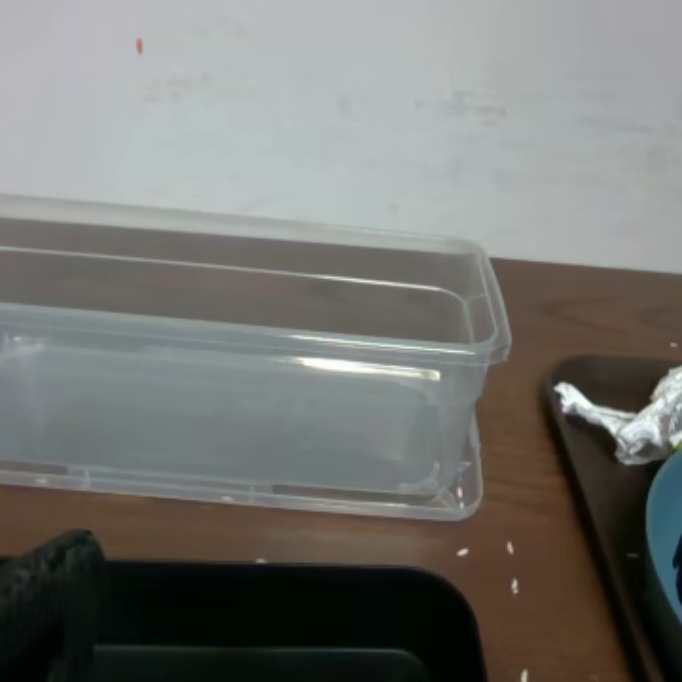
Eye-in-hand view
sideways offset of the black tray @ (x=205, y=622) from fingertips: 70 mm left
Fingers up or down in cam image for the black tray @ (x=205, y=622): Down
